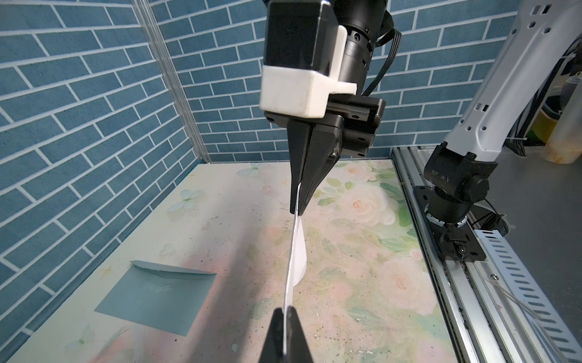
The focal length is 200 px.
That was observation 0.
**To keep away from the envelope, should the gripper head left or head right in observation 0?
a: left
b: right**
b

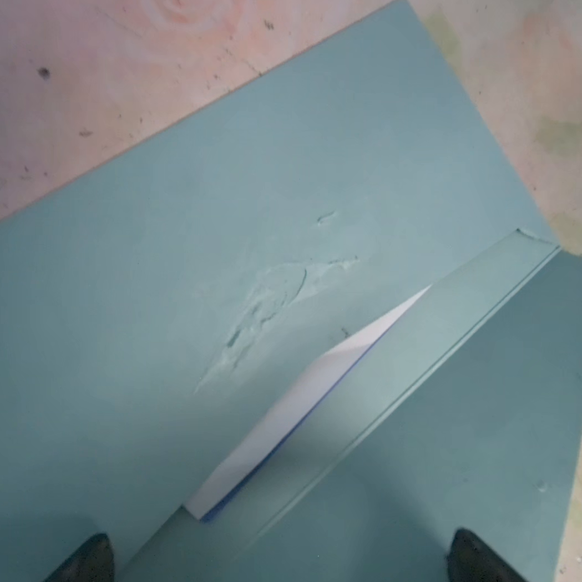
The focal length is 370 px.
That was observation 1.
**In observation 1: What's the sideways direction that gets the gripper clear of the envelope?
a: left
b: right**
b

